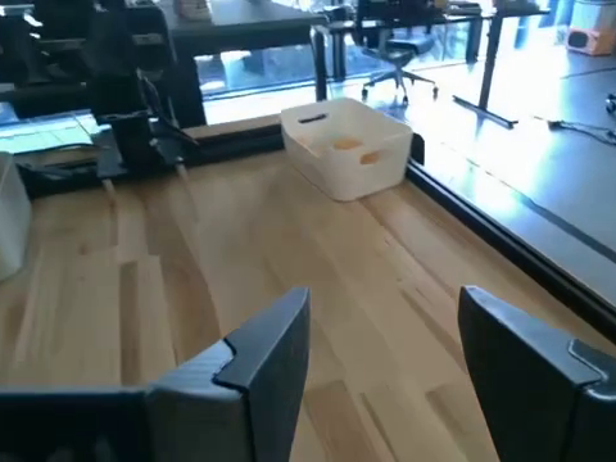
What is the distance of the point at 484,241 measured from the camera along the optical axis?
0.487 metres

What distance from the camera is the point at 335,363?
36.1 centimetres

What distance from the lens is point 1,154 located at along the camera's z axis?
58.2 centimetres

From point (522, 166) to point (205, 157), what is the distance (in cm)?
228.3

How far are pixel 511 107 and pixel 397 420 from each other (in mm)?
3519

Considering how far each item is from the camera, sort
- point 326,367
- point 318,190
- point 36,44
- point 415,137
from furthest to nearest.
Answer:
1. point 415,137
2. point 318,190
3. point 36,44
4. point 326,367

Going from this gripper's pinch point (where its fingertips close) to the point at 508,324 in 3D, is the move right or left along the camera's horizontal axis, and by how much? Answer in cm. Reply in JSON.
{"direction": "right", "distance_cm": 1.7}

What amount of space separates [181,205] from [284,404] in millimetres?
556

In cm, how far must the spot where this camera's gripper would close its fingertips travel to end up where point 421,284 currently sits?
34.5

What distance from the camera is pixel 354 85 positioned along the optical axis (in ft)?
12.246

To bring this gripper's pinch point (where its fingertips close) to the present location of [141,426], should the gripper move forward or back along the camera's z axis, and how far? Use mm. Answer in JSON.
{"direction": "back", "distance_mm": 70}

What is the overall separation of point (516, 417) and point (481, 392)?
15mm

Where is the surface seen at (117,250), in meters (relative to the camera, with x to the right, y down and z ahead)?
(-0.226, 0.024, 0.522)

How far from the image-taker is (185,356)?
0.382 metres

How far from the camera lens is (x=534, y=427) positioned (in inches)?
2.66

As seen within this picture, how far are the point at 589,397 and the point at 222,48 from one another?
1074 mm

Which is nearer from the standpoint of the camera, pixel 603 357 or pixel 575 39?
pixel 603 357

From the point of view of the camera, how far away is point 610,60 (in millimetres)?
4222

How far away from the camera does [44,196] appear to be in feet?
2.123

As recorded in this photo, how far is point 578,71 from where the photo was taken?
3.930m

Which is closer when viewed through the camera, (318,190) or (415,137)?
(318,190)

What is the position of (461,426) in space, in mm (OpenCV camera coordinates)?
(116, 148, 303)

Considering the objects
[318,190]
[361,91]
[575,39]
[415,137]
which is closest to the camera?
[318,190]

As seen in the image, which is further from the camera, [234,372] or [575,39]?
[575,39]

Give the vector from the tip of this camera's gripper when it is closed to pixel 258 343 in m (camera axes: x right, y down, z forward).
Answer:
(-0.030, 0.001, -0.033)

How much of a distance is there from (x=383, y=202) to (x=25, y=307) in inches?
16.87

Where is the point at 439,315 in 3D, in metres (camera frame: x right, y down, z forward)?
(0.130, 0.083, 0.397)
